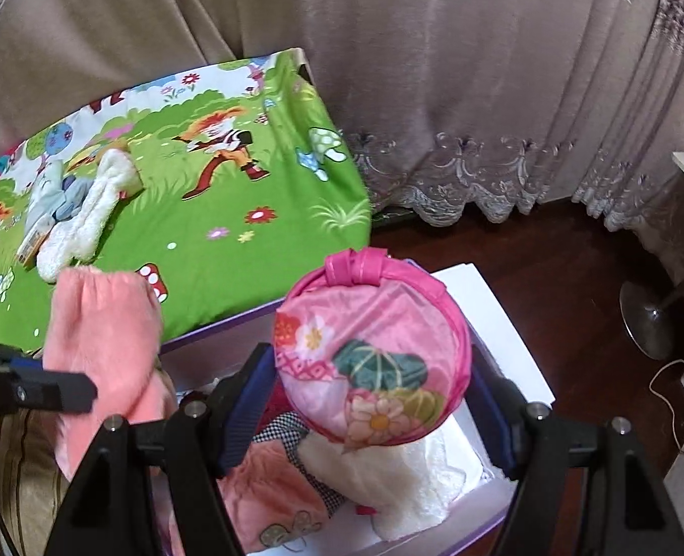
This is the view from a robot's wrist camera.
Question: Given the pink printed garment near (x=277, y=501) and the white fleecy cloth near (x=414, y=481), return the one closer to the camera.
Answer: The pink printed garment.

Question: How much distance lies between the white fleecy cloth near (x=414, y=481) and the dark floor near (x=565, y=274), point to point?
Answer: 120.6 cm.

Question: The spot at pixel (x=166, y=269) is how far from the pink printed garment near (x=277, y=501)?
Answer: 24.6 cm.

Question: For this image, determine the depth of the dark floor near (x=565, y=274).
Answer: 104.7 cm.

